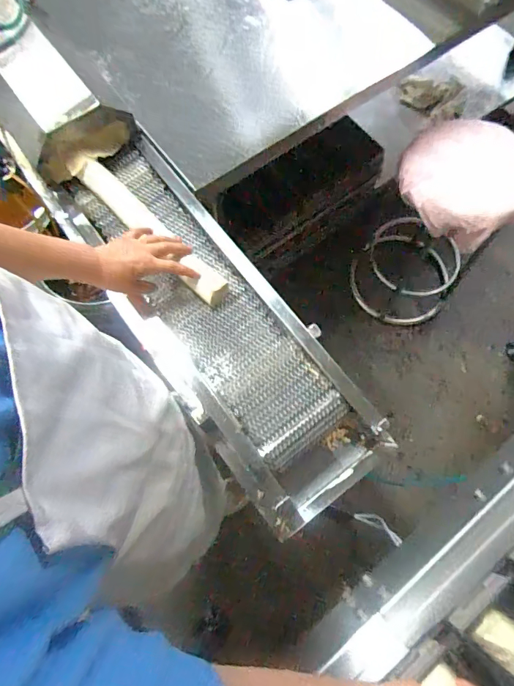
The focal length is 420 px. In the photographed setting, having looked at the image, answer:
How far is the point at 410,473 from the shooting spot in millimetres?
1295

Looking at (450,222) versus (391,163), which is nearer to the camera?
(450,222)

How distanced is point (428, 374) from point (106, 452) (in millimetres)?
1359

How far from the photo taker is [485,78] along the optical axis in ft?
5.491

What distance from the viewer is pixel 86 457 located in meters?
0.279

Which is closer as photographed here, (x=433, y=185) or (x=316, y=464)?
(x=316, y=464)

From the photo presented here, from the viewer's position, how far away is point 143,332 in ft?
2.303

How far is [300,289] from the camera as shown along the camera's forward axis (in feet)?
5.278

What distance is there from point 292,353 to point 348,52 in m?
1.053

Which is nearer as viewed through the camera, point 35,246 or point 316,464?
point 35,246

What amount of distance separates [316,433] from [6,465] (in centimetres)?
49.7

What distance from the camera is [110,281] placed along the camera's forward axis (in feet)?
2.054

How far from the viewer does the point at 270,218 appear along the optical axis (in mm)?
1558

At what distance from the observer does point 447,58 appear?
1.592 m

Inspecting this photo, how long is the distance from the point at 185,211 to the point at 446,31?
0.839 m

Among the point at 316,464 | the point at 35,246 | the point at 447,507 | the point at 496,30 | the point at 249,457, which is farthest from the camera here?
the point at 496,30

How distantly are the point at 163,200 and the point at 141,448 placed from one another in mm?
567

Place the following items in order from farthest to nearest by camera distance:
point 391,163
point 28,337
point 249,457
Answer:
point 391,163 → point 249,457 → point 28,337

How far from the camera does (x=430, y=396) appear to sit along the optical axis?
56.10 inches

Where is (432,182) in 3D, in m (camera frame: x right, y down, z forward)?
(0.428, -0.392, 1.014)

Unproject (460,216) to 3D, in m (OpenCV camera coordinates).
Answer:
(0.490, -0.304, 0.999)

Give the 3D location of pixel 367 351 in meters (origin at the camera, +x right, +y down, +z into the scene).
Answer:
(0.389, 0.030, 1.469)
